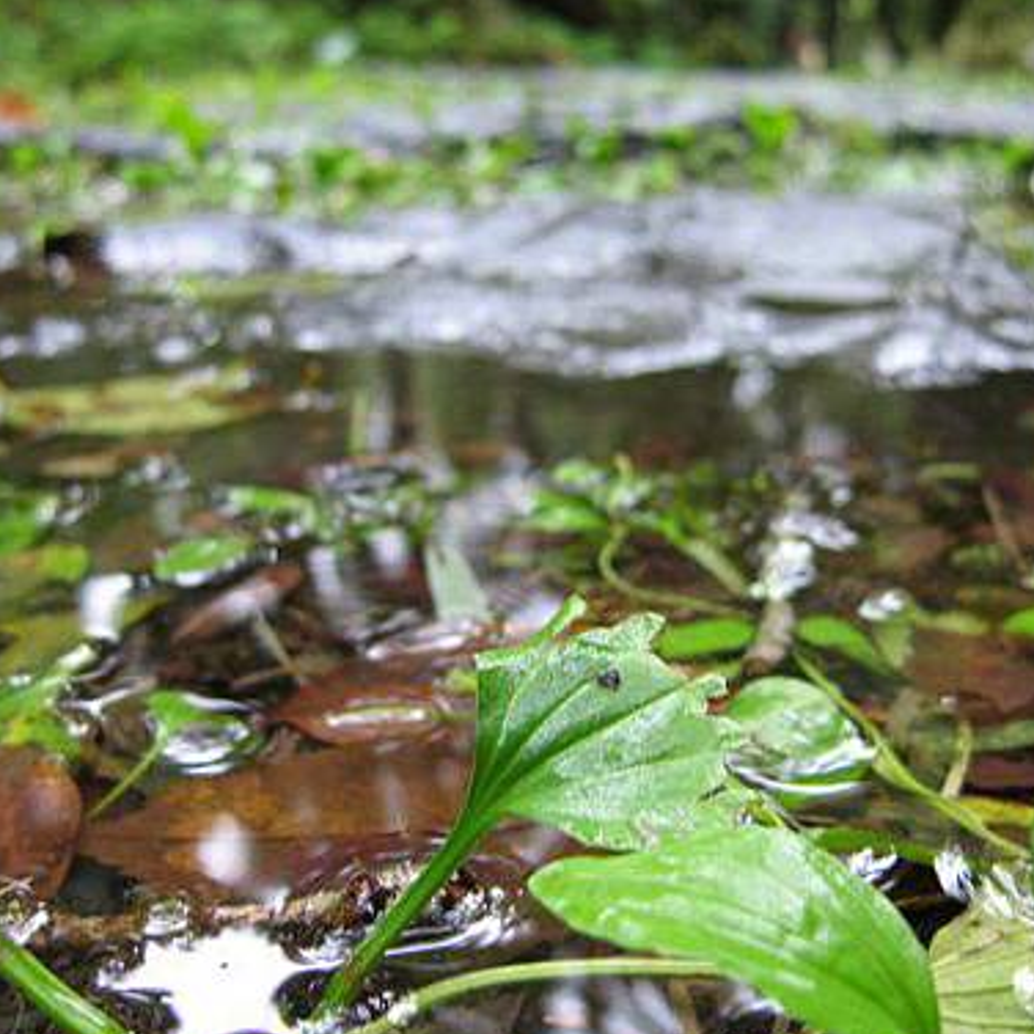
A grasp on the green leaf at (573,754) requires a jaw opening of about 33 mm.
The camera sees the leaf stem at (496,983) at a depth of 209 mm.
